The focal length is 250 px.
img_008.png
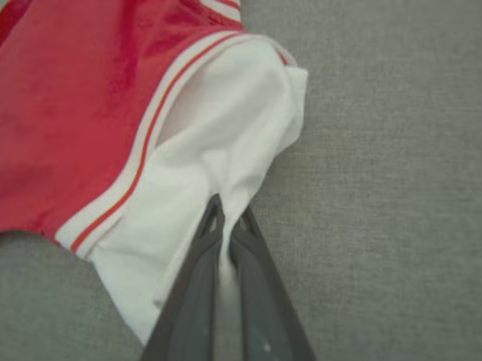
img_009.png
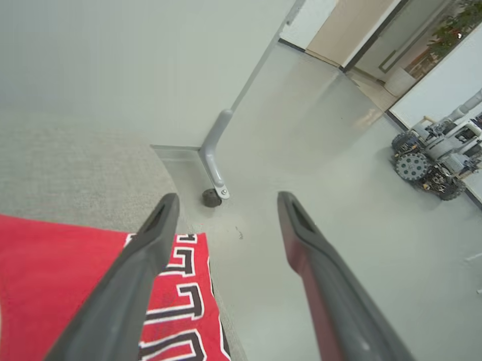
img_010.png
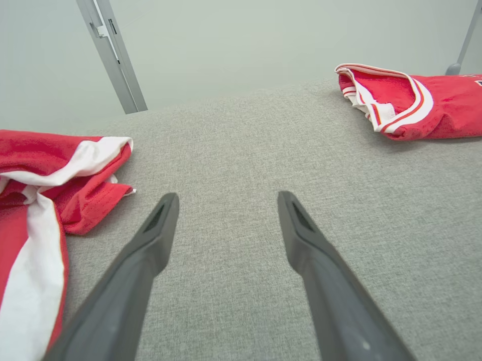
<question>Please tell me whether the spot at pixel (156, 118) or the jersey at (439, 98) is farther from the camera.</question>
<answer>the spot at pixel (156, 118)</answer>
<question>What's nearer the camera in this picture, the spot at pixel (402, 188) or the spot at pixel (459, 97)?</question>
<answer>the spot at pixel (402, 188)</answer>
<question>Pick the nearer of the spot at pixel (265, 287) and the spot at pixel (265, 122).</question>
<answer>the spot at pixel (265, 287)</answer>
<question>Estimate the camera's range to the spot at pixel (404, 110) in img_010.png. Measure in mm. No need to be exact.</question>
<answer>~261mm</answer>
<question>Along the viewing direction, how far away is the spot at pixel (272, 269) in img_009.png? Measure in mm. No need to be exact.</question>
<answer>~777mm</answer>
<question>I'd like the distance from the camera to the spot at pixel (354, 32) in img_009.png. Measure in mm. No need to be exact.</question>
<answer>~2972mm</answer>
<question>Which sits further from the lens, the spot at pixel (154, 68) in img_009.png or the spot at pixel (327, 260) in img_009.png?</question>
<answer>the spot at pixel (154, 68) in img_009.png</answer>
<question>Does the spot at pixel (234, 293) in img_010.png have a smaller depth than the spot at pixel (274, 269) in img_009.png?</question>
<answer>yes</answer>
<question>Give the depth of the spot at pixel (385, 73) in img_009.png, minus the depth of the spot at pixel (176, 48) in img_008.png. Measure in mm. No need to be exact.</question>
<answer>3589mm</answer>
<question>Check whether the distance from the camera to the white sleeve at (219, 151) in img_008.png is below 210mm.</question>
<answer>yes</answer>
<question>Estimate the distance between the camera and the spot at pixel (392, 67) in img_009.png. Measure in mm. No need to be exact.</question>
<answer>~3639mm</answer>
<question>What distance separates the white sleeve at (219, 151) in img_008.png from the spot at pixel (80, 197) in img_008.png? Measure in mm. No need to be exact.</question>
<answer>~71mm</answer>
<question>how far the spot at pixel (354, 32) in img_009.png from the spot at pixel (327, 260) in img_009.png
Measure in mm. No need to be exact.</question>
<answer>~3628mm</answer>
